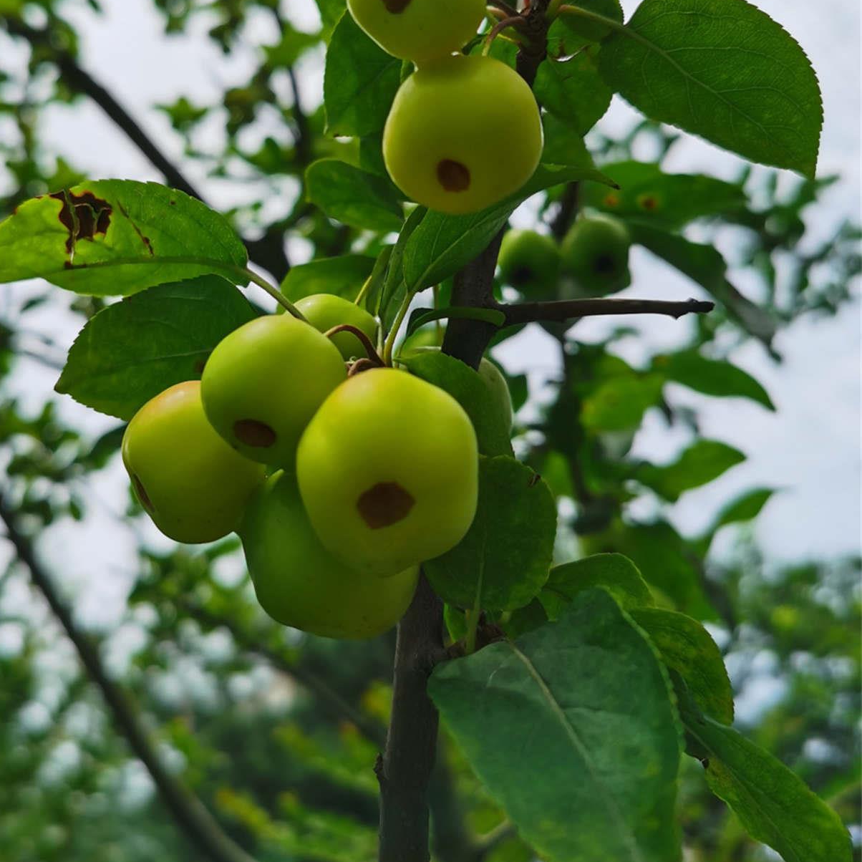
Operator: The cluster of green fruit at x=321, y=464 is how far from the camera in inches?
Robot: 8.2 in.
Operator: please estimate depth for pixel x=684, y=50
In inches, please.
Robot: 9.7 in.
Operator: What is the distance between the camera and the small unripe fruit at x=388, y=471 in inches?
Robot: 8.1 in.
Operator: How far back from the lens is pixel x=592, y=623 in inches?
Robot: 8.4 in.
Operator: The small unripe fruit at x=388, y=471 and the cluster of green fruit at x=321, y=464: distance in inches?
Robot: 0.4 in.
Operator: Compute the depth of pixel x=599, y=47 in camera coordinates. In inches, please.
Robot: 10.1 in.
